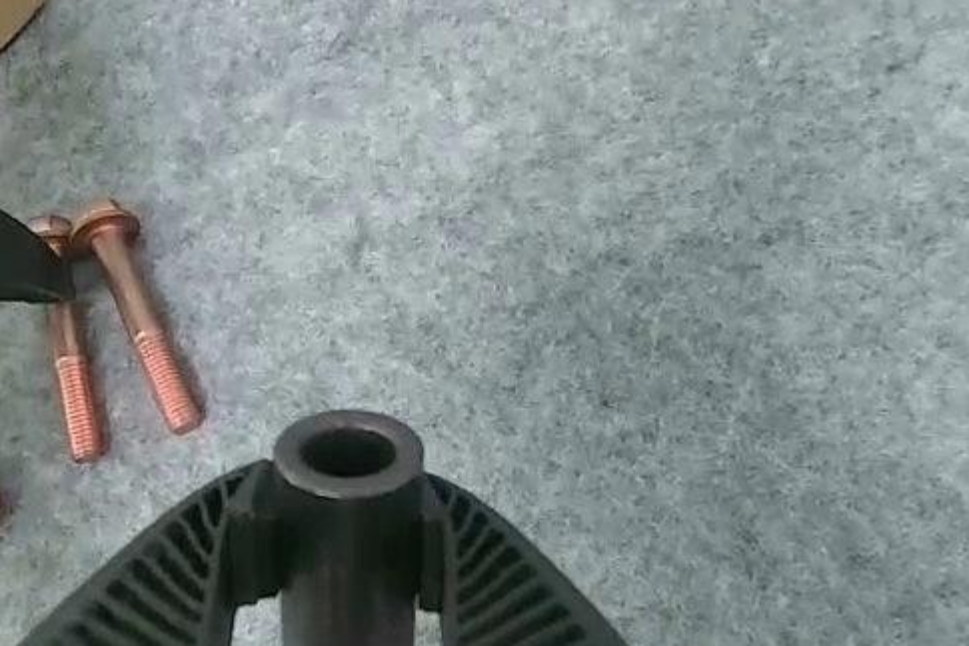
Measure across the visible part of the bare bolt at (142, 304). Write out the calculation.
Actual span ≈ 6.9 cm
Endpoints: (89, 208), (201, 411)
Span in the image = √((201 - 89)² + (411 - 208)²) = 232 px
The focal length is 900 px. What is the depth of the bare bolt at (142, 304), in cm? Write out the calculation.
Depth = focal length × actual span / span in the image = 900 × 6.9 / 232 = 26.8 cm
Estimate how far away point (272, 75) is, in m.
0.28
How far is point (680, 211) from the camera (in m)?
0.23
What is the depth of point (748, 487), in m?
0.21
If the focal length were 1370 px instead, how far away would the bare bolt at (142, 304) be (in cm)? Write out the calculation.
Depth = focal length × actual span / span in the image = 1370 × 6.9 / 232 = 40.7 cm
